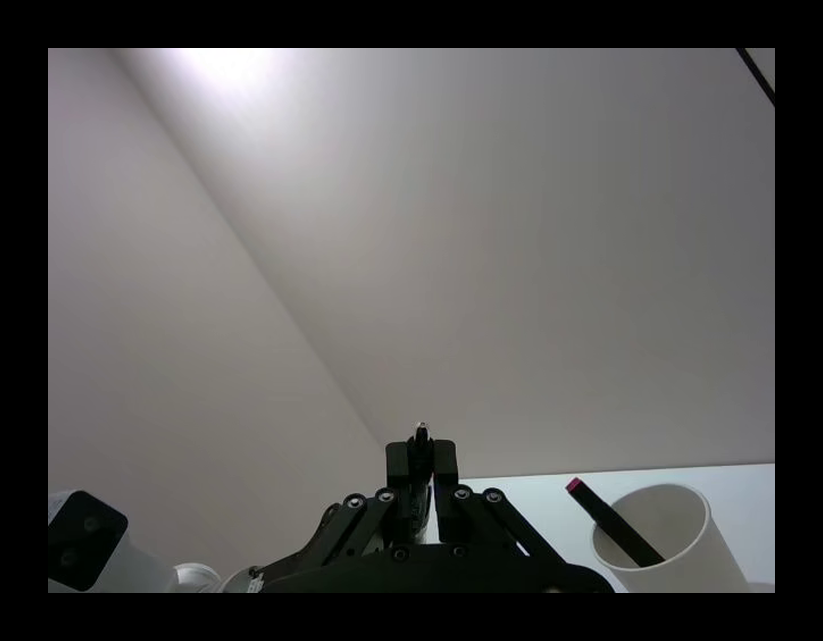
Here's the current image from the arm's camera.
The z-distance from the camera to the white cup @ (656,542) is 362 millimeters.
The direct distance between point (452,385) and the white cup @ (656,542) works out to 433 millimeters.
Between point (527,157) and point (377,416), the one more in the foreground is point (527,157).
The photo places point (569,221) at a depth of 481 millimeters.
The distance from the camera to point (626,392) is 543 millimeters.
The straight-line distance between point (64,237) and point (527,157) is 753 millimeters.
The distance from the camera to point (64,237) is 742 millimeters.
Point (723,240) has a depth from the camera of 394 millimeters.
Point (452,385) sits 770 millimeters from the camera.
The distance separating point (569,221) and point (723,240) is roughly 142 millimeters.
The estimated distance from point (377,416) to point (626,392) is 606 millimeters.
